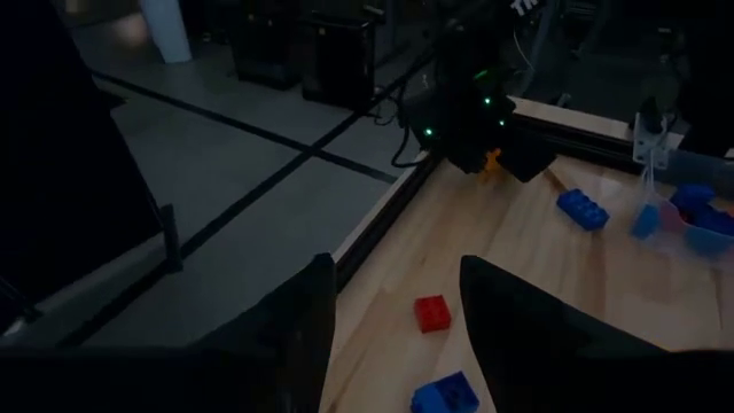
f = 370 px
[request] Shifting the small blue brick @ (590,216) which way, left or right in the camera view, would widen the horizontal gap between it and the red block @ (431,309)?
[reply] right
[request] Which direction, right or left as seen in the image, should the red block @ (431,309) be nudged to get it closer to the small blue block @ (648,219)?
[reply] right
[request] If you stood behind the camera looking the way it points, which hand would be on the side of the small blue block @ (648,219): right or left?
[reply] right
